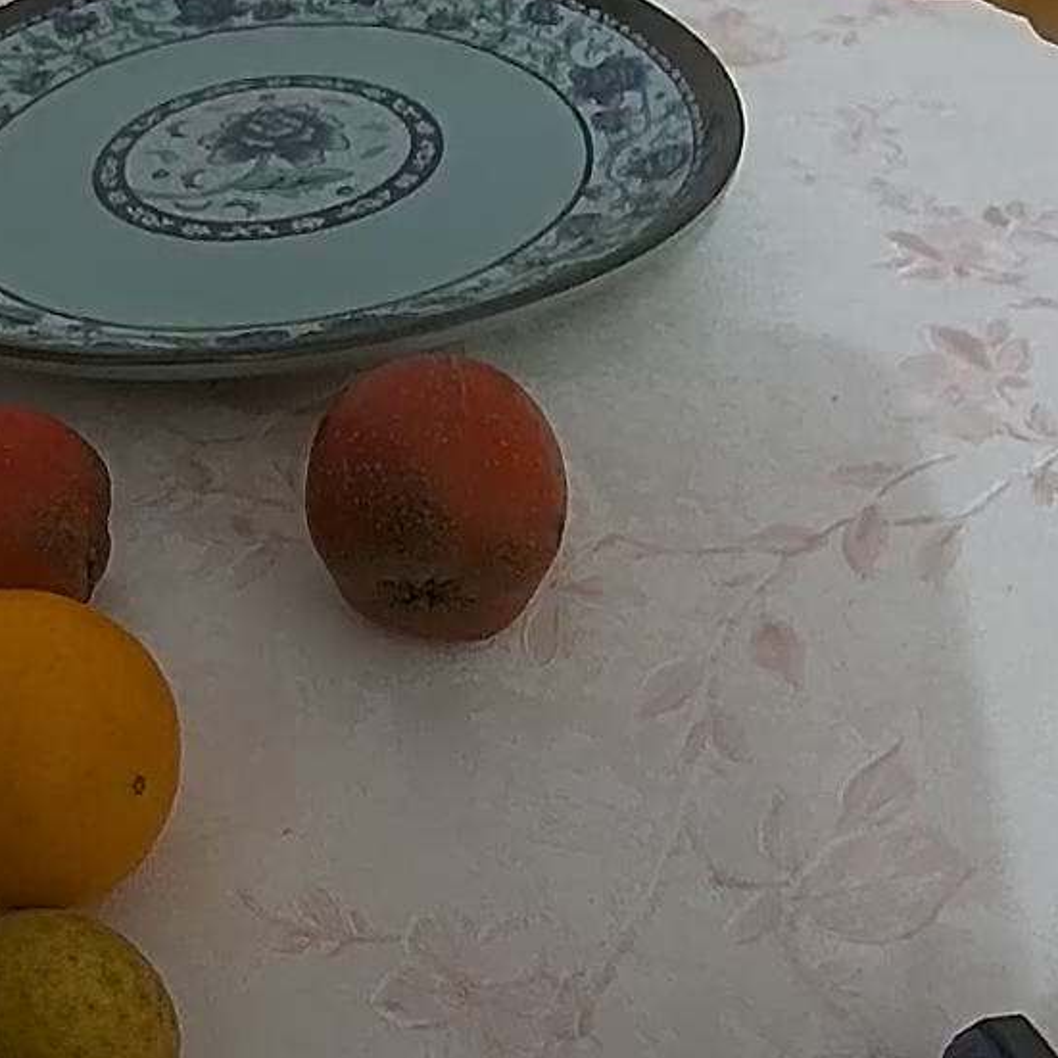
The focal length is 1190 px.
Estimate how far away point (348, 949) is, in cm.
12.2
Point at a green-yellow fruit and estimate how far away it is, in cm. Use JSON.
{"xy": [52, 1028], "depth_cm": 9.8}
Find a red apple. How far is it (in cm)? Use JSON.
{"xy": [436, 496], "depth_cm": 12.7}
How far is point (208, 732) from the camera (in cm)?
13.8
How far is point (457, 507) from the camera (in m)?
0.13
